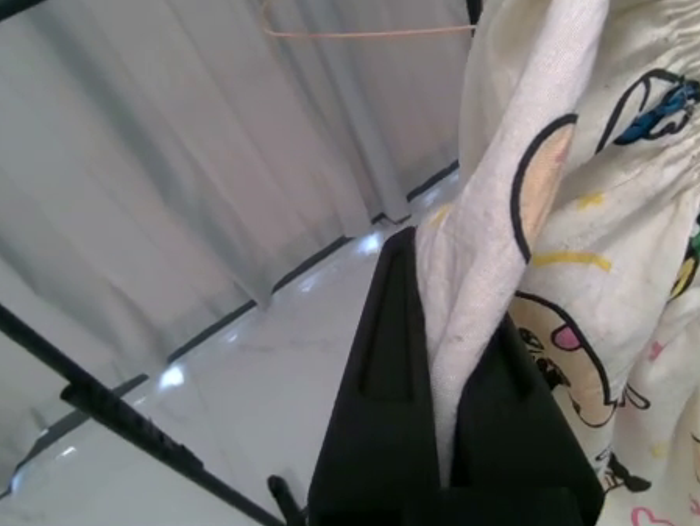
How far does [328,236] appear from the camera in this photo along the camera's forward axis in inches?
69.09

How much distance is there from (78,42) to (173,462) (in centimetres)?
94.2

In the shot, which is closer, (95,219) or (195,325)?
(95,219)

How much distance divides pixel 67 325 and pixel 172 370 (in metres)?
0.34

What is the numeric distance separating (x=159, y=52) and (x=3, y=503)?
4.450ft

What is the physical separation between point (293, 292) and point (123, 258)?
0.53 meters

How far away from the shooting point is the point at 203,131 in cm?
140.0

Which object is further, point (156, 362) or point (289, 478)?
point (156, 362)

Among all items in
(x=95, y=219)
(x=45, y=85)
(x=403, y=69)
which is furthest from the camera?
(x=403, y=69)

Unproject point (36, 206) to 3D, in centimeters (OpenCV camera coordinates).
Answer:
(-77.6, -14.0, 129.0)

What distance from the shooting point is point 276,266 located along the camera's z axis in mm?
1727

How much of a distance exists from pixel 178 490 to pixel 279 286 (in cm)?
68.1

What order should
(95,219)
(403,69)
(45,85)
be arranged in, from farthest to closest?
(403,69) > (95,219) > (45,85)

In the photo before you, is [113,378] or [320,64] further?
[113,378]

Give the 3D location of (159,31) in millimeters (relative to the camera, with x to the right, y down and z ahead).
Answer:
(-453, -552, 1221)

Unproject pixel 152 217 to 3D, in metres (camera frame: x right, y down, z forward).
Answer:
(-0.555, -0.127, 1.453)

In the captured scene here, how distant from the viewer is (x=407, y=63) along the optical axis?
5.136 ft

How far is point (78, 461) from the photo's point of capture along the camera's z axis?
1.53m

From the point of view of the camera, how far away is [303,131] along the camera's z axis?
1.54m

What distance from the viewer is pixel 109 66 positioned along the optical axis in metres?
1.21

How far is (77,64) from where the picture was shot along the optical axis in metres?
1.17

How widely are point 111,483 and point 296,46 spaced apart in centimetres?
131.5

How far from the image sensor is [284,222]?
1.68 meters
